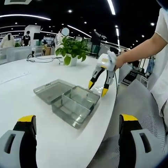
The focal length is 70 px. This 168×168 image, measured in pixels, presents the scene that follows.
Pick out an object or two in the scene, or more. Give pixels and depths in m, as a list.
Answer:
- box (74, 104): 0.240 m

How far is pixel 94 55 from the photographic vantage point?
2.075 meters

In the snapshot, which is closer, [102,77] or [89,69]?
[102,77]

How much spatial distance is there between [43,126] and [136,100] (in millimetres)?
342

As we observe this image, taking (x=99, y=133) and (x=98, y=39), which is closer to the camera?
(x=99, y=133)

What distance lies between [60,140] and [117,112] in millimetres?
253

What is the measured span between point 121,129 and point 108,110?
0.235 meters

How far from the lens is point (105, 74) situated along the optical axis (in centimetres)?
75.7

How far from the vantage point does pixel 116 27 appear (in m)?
3.064

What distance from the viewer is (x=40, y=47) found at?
234.2 centimetres

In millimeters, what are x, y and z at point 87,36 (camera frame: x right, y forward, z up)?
(307, 4807, 3611)

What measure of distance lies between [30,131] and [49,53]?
4878 mm

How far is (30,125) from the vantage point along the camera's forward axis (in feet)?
0.187

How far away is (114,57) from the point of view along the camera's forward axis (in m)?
0.242

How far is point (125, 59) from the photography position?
31.3 cm

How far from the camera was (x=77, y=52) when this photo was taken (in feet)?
2.192

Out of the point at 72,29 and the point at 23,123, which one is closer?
the point at 23,123

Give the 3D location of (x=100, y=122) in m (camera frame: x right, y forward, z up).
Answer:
(0.061, 0.232, -0.135)
